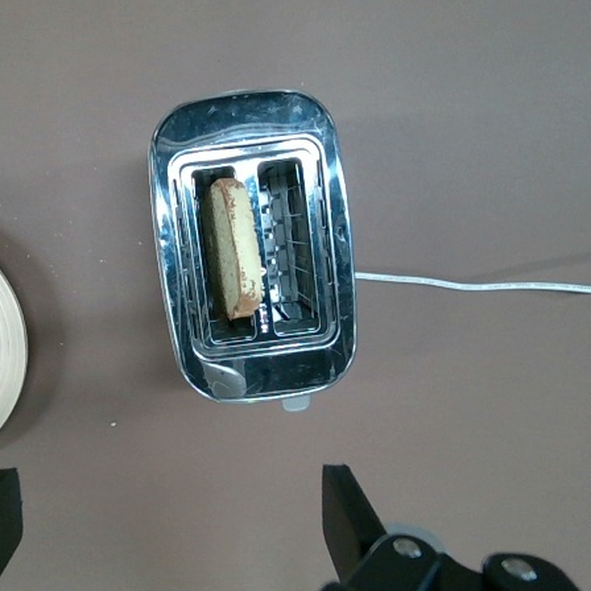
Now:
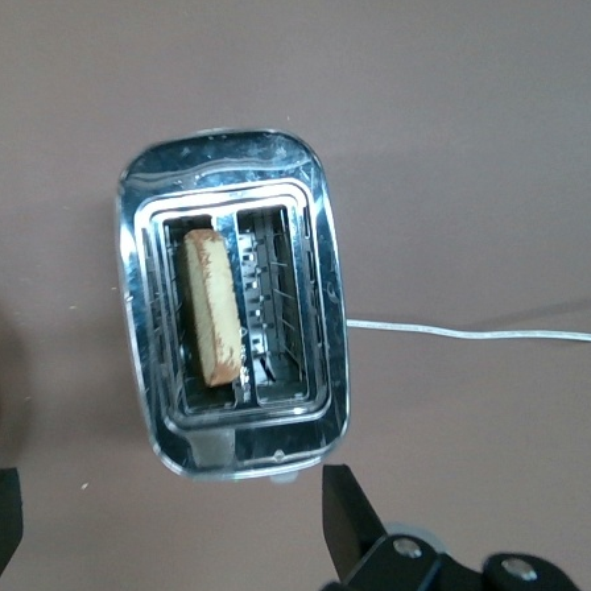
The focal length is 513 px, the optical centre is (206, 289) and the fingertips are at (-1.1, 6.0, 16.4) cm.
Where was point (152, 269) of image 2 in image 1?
[181, 216]
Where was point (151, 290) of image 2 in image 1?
[180, 235]
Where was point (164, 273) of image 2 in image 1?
[192, 220]
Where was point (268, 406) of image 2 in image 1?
[284, 338]
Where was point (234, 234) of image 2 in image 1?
[254, 184]
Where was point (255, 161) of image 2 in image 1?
[274, 118]
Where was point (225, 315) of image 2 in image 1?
[248, 251]
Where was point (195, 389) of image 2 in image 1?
[218, 327]
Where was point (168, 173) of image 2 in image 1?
[196, 129]
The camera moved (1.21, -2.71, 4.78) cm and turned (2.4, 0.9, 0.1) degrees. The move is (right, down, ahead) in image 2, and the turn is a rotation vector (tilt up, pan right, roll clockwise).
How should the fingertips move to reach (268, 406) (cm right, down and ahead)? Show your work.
In image 1: (284, 338)
Lens distortion: small
Without the rotation = (284, 338) rotated by (-2.4, -0.9, -0.1) degrees = (276, 360)
Shift in y = 360 - 406 = -46 px
Pixels from centre = 360 - 289 = 71 px
Depth = (focal length * move down - pixels from centre * move ahead) / shift = (513 * (-2.71) - 71 * 4.78) / (-46) = (-1390.23 - 339.38) / (-46) = -1729.61 / (-46) = 37.6 cm
Right of the camera = (x - centre x) * depth / focal length = (268 - 206) * 37.6 / 513 = 4.5 cm
Down from the camera = (y - centre y) * depth / focal length = (406 - 289) * 37.6 / 513 = 8.6 cm
From the fingertips = (right, down, depth) - fingertips = (4.5, 8.6, 37.6) - (-1.1, 6.0, 16.4) = (5.6, 2.6, 21.2) cm
Is that point where the fingertips would close? no
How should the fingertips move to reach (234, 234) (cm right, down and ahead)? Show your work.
In image 1: (254, 184)
Lens distortion: small
Without the rotation = (254, 184) rotated by (-2.4, -0.9, -0.1) degrees = (245, 206)
Shift in y = 206 - 234 = -28 px
Pixels from centre = 206 - 289 = -83 px
Depth = (focal length * move down - pixels from centre * move ahead) / shift = (513 * (-2.71) - (-83) * 4.78) / (-28) = (-1390.23 - (-396.74)) / (-28) = -993.49 / (-28) = 35.5 cm
Right of the camera = (x - centre x) * depth / focal length = (234 - 206) * 35.5 / 513 = 1.9 cm
Down from the camera = (y - centre y) * depth / focal length = (234 - 289) * 35.5 / 513 = -3.8 cm
From the fingertips = (right, down, depth) - fingertips = (1.9, -3.8, 35.5) - (-1.1, 6.0, 16.4) = (3.0, -9.8, 19.1) cm
Is that point where the fingertips would close? no
